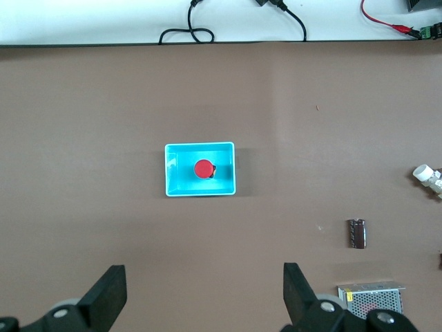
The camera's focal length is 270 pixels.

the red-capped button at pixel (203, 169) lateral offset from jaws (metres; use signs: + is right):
-0.03
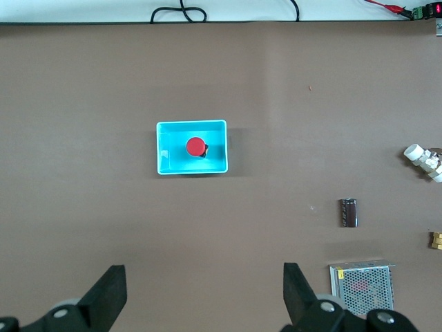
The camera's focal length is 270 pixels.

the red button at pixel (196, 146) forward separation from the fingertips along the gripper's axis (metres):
0.38
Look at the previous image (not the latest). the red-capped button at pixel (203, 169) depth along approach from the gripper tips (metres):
0.38
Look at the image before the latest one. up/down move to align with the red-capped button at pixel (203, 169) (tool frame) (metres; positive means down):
-0.03
